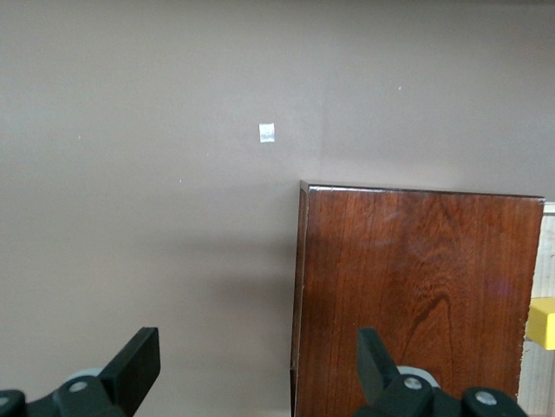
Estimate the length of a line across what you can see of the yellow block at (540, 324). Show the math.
Physical span: about 6.2 cm
Endpoints: (540, 298), (540, 345)
Apparent span = 345 - 298 = 47 px
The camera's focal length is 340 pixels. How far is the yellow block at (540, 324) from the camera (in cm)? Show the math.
Depth = focal length * physical span / apparent span = 340 * 6.2 / 47 = 44.9 cm
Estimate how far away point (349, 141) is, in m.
0.557
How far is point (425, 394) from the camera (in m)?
0.099
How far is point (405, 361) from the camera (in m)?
0.378
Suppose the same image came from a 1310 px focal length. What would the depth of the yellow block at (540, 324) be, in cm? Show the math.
Depth = focal length * physical span / apparent span = 1310 * 6.2 / 47 = 172.8 cm
